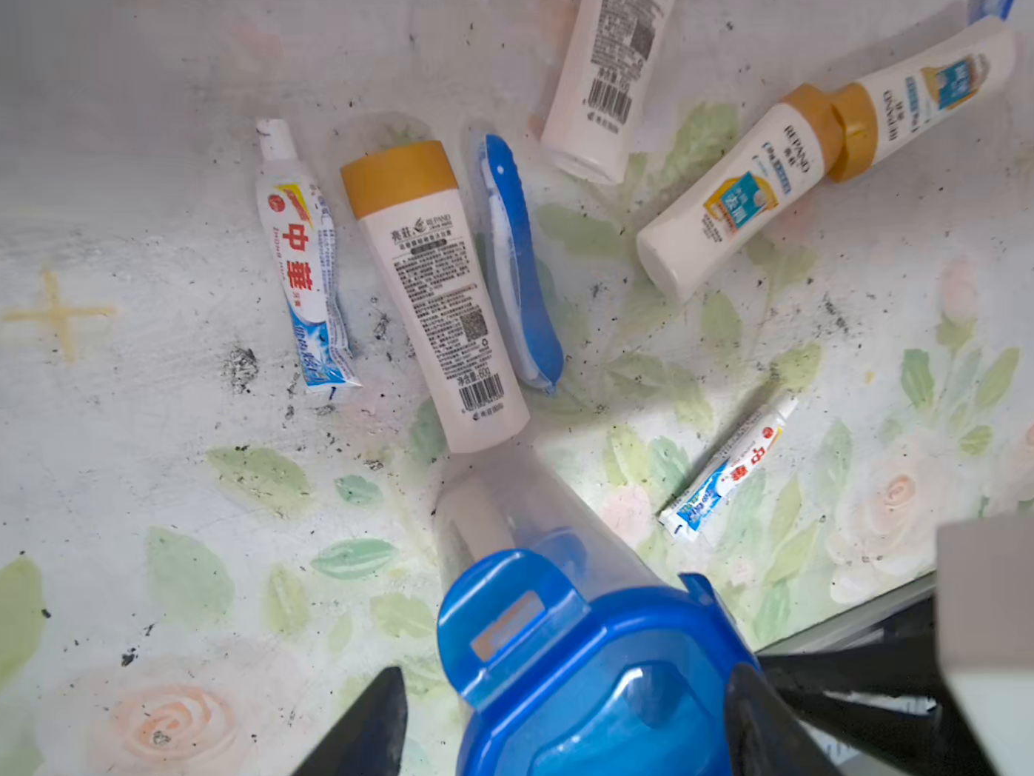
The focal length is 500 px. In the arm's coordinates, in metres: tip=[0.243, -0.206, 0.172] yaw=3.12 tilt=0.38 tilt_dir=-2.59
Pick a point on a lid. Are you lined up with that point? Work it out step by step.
Lid: at (591, 717)
Where the gripper would land: (539, 616)
Error right in the picture: about 0.011 m
Error up in the picture: about -0.026 m
Picture right, in the arm's axes = (cos(yaw), sin(yaw)) = (cos(3.12), sin(3.12)) = (-1.000, 0.022)
Picture up, in the arm's axes = (-sin(yaw), cos(yaw)) = (-0.022, -1.000)
Move = error right * picture right + error up * picture up = 0.011 * (-1.000, 0.022) + (-0.026) * (-0.022, -1.000) = (-0.010, 0.026) m
New position = tip + move = (0.243, -0.206) + (-0.010, 0.026) = (0.233, -0.180) m
Length of the move = sqrt((-0.010)^2 + 0.026^2) = 0.028 m
Lined up (within 0.02 m)? 0.028 >= 0.02, so no
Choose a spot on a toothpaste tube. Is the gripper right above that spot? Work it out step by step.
Toothpaste tube: at (300, 254)
Where the gripper would land: (539, 616)
Error right in the picture: about -0.061 m
Error up in the picture: about 0.080 m
Picture right, in the arm's axes = (cos(yaw), sin(yaw)) = (cos(3.12), sin(3.12)) = (-1.000, 0.022)
Picture up, in the arm's axes = (-sin(yaw), cos(yaw)) = (-0.022, -1.000)
Move = error right * picture right + error up * picture up = -0.061 * (-1.000, 0.022) + 0.080 * (-0.022, -1.000) = (0.059, -0.081) m
New position = tip + move = (0.243, -0.206) + (0.059, -0.081) = (0.302, -0.287) m
Length of the move = sqrt(0.059^2 + (-0.081)^2) = 0.100 m
Lined up (within 0.02 m)? 0.100 >= 0.02, so no
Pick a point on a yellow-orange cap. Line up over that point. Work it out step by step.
Yellow-orange cap: at (403, 178)
Where the gripper would land: (539, 616)
Error right in the picture: about -0.020 m
Error up in the picture: about 0.106 m
Picture right, in the arm's axes = (cos(yaw), sin(yaw)) = (cos(3.12), sin(3.12)) = (-1.000, 0.022)
Picture up, in the arm's axes = (-sin(yaw), cos(yaw)) = (-0.022, -1.000)
Move = error right * picture right + error up * picture up = -0.020 * (-1.000, 0.022) + 0.106 * (-0.022, -1.000) = (0.018, -0.106) m
New position = tip + move = (0.243, -0.206) + (0.018, -0.106) = (0.261, -0.312) m
Length of the move = sqrt(0.018^2 + (-0.106)^2) = 0.108 m
Lined up to begin with (within 0.02 m)? 0.108 >= 0.02, so no
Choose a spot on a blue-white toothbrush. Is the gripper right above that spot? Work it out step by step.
Blue-white toothbrush: at (518, 261)
Where the gripper would land: (539, 616)
Error right in the picture: about 0.025 m (measured parallel to the ground, though from here the point appears left of the landing spot)
Error up in the picture: about 0.078 m
Picture right, in the arm's axes = (cos(yaw), sin(yaw)) = (cos(3.12), sin(3.12)) = (-1.000, 0.022)
Picture up, in the arm's axes = (-sin(yaw), cos(yaw)) = (-0.022, -1.000)
Move = error right * picture right + error up * picture up = 0.025 * (-1.000, 0.022) + 0.078 * (-0.022, -1.000) = (-0.027, -0.077) m
New position = tip + move = (0.243, -0.206) + (-0.027, -0.077) = (0.216, -0.283) m
Length of the move = sqrt((-0.027)^2 + (-0.077)^2) = 0.082 m
Lined up (within 0.02 m)? 0.082 >= 0.02, so no
